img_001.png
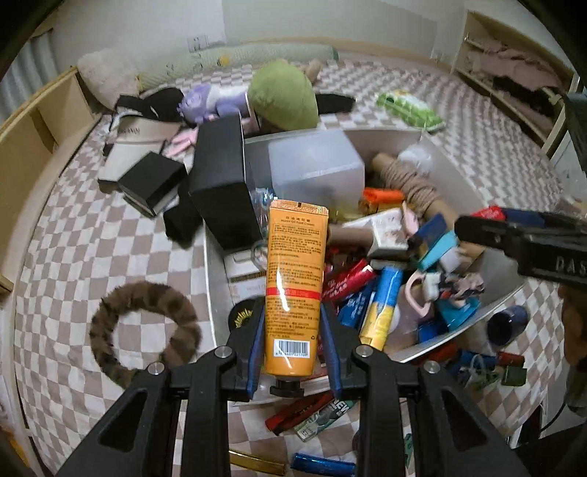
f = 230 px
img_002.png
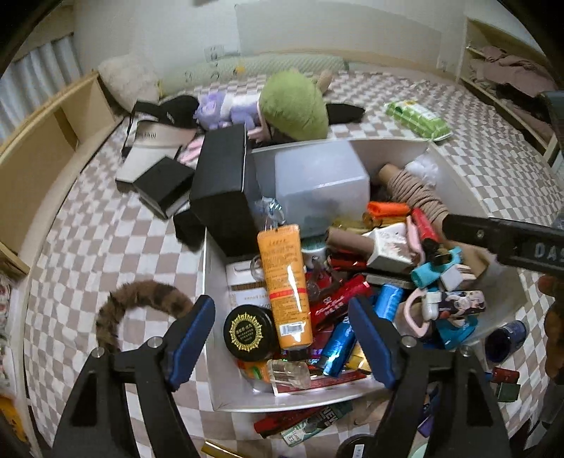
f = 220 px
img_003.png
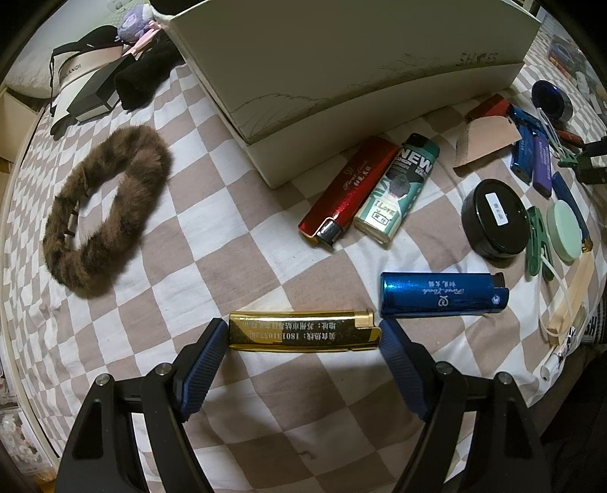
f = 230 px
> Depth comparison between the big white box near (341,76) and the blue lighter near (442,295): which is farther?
The blue lighter
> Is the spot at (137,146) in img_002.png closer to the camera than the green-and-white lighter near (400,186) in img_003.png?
No
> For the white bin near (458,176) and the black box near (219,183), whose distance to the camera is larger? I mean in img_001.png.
The white bin
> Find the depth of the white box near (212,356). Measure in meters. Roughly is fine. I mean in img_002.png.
Roughly 0.13 metres
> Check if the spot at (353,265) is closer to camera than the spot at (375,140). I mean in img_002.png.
Yes
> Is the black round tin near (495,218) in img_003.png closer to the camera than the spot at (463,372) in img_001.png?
Yes
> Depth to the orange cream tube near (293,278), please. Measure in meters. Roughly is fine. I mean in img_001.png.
Roughly 0.12 metres
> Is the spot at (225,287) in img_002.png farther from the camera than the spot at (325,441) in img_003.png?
Yes
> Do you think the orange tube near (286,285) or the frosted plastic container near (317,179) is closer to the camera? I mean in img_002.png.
The orange tube
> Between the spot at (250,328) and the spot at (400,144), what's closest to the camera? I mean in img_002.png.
The spot at (250,328)
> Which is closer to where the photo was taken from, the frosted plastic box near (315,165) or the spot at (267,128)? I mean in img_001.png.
The frosted plastic box near (315,165)
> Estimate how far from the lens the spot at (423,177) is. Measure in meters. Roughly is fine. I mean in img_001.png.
Roughly 0.25 metres
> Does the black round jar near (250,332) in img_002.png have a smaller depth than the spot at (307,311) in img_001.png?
No
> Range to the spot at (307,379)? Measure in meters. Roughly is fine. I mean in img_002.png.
Roughly 0.13 metres
